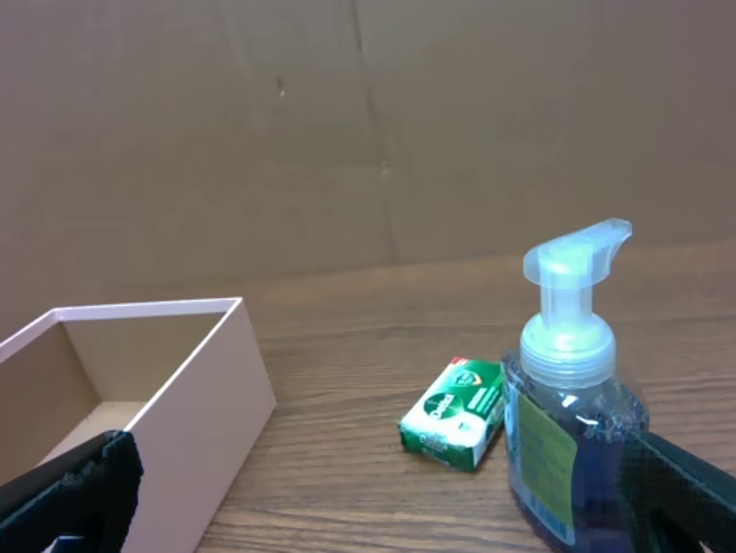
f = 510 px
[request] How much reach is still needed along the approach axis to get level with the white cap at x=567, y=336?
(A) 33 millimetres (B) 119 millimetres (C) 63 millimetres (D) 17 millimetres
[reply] B
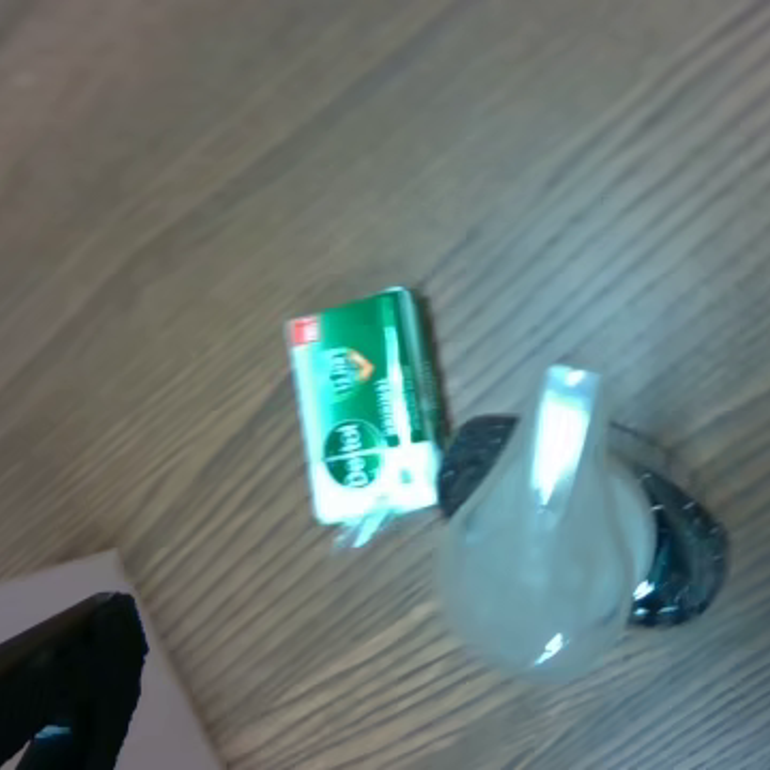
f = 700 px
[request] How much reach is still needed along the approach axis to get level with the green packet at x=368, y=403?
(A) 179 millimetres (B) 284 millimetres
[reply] A
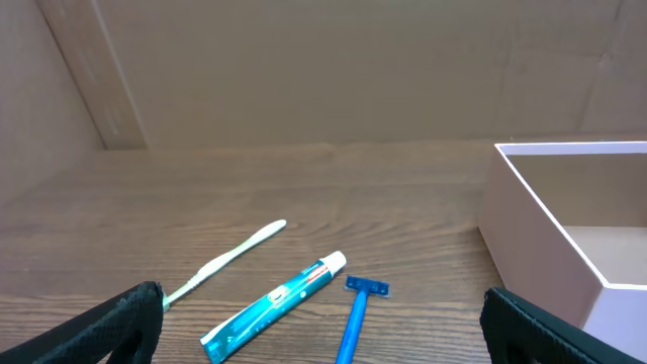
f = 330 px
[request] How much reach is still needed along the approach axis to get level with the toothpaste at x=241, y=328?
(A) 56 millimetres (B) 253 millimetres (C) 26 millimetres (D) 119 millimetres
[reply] D
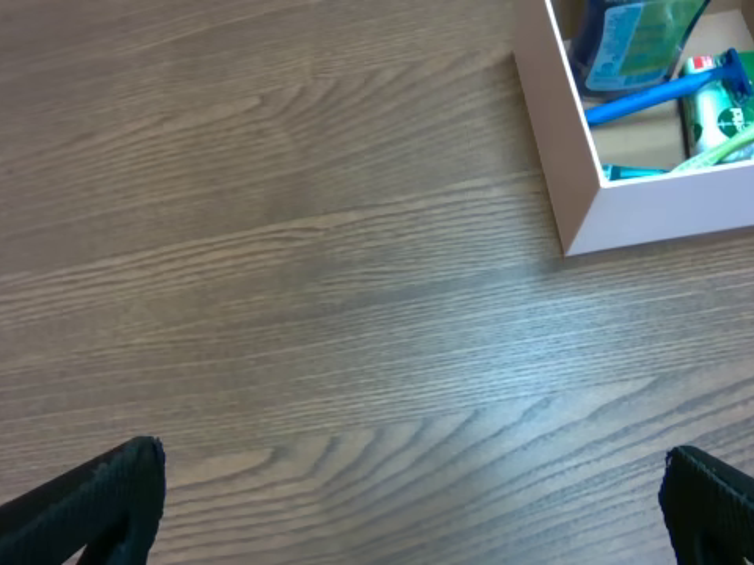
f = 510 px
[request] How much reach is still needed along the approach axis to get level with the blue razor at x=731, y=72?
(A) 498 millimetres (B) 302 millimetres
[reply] B
